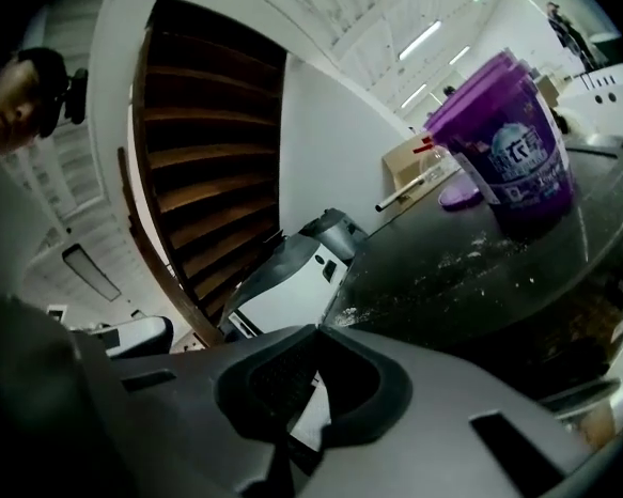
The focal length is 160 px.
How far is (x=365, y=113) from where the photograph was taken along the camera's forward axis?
1083mm

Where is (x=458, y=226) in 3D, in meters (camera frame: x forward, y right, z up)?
(0.221, 0.261, 0.040)

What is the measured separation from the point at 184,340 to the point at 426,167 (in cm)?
671.1

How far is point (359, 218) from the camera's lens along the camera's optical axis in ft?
5.140

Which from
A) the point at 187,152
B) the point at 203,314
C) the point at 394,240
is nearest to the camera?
the point at 394,240

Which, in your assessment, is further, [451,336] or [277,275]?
[277,275]

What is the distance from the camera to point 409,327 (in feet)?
0.536

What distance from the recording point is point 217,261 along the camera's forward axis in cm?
135.3

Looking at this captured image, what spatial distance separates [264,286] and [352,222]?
3.294ft

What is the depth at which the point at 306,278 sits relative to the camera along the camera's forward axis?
58.5 cm

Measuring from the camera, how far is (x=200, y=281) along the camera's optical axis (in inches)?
51.81

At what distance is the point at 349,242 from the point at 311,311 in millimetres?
747

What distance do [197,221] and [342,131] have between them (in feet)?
4.746

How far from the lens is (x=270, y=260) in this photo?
617mm

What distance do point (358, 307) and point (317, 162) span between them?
149.5 centimetres

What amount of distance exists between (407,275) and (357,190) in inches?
53.65

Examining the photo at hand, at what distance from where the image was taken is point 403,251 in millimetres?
325

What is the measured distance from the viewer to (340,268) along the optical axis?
0.772m

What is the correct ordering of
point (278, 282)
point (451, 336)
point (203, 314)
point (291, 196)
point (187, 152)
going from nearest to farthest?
1. point (451, 336)
2. point (278, 282)
3. point (187, 152)
4. point (203, 314)
5. point (291, 196)

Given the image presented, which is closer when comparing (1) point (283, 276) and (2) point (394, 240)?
(2) point (394, 240)

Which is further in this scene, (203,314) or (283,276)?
(203,314)

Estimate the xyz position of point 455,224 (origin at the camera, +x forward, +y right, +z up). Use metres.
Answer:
(0.231, 0.263, 0.043)

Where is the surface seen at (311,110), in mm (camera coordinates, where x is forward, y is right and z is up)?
(1213, -12, 1282)
